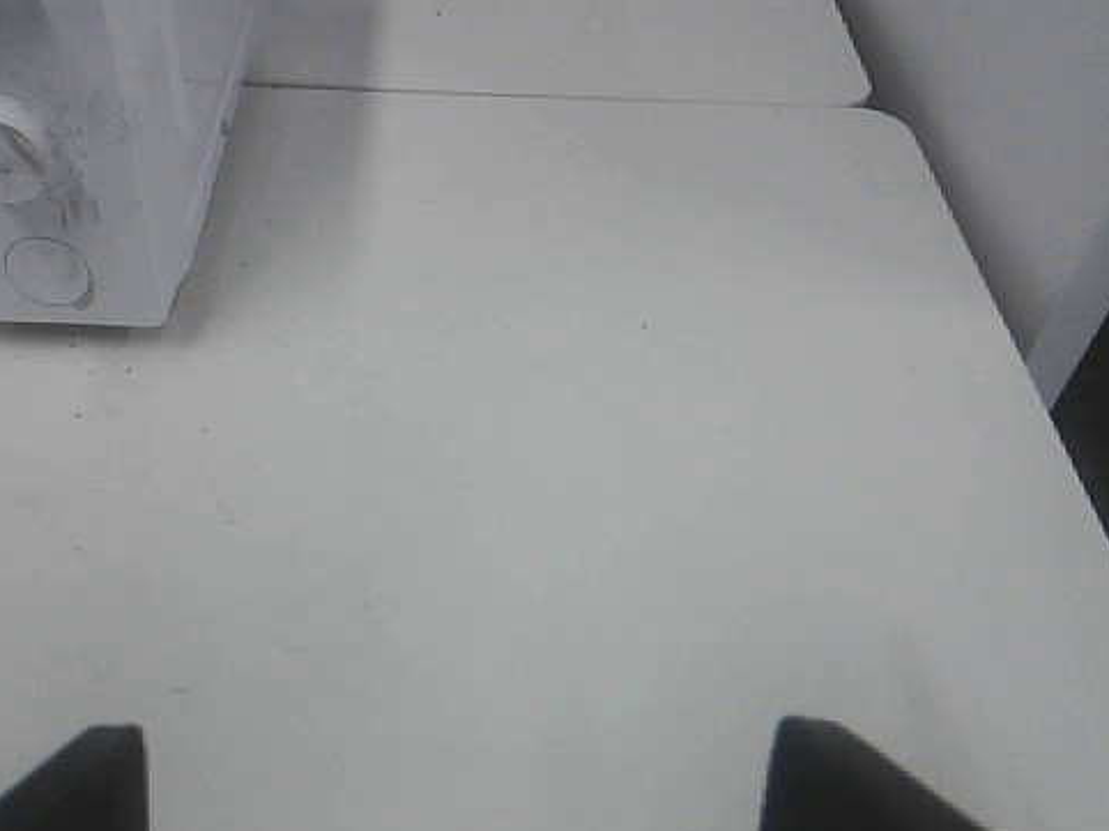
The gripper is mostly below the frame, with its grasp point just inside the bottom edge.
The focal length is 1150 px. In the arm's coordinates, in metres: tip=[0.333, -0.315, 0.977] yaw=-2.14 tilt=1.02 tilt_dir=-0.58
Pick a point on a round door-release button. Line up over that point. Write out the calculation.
Round door-release button: at (49, 272)
Where the gripper would land: below the image
Gap right in the image ≈ -0.161 m
Gap up in the image ≈ 0.333 m
Image right, in the arm's axes = (cos(yaw), sin(yaw)) = (cos(-2.14), sin(-2.14)) = (-0.539, -0.842)
Image up, in the arm's axes = (-sin(yaw), cos(yaw)) = (0.842, -0.539)
Move = gap right * image right + gap up * image up = -0.161 * (-0.539, -0.842) + 0.333 * (0.842, -0.539) = (0.367, -0.044) m
Target = tip + move = (0.333, -0.315) + (0.367, -0.044) = (0.700, -0.359) m
Distance to move = sqrt(0.367^2 + (-0.044)^2) = 0.370 m
Lined up before moving (within 0.02 m)? 0.370 >= 0.02, so no
